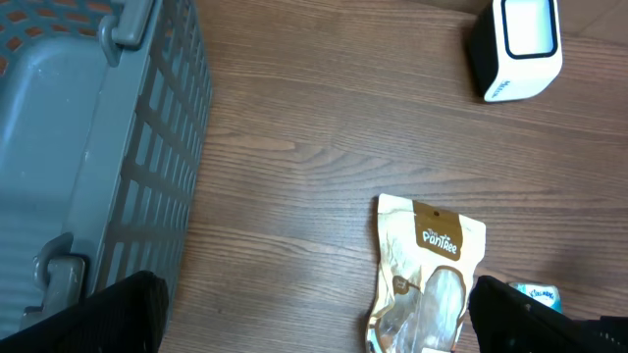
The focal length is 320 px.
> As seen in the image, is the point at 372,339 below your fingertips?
yes
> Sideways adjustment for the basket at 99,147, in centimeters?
left: 10.2 cm
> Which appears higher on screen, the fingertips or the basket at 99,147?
the basket at 99,147
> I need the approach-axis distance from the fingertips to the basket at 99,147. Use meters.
0.070 m
